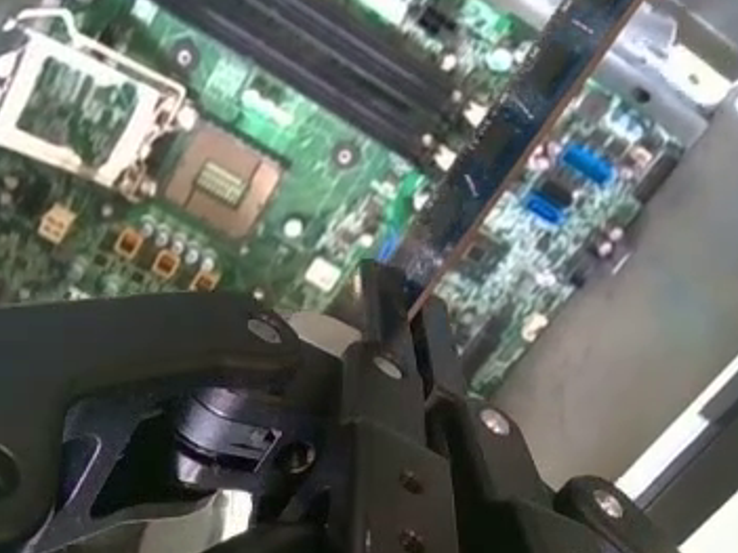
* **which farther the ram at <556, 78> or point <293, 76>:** Point <293, 76>.
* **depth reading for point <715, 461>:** 8.9 in.
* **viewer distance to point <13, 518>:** 2.6 in.
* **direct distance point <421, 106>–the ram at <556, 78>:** 7.7 in.
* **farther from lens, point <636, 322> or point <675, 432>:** Point <636, 322>.
